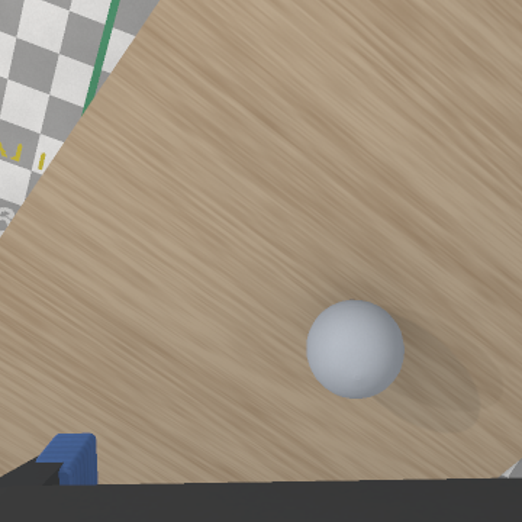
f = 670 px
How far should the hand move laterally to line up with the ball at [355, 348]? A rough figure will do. Right by 2 centimetres.
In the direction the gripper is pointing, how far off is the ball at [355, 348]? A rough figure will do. 12 centimetres.
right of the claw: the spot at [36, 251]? No.
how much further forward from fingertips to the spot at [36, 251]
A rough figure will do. 16 centimetres.
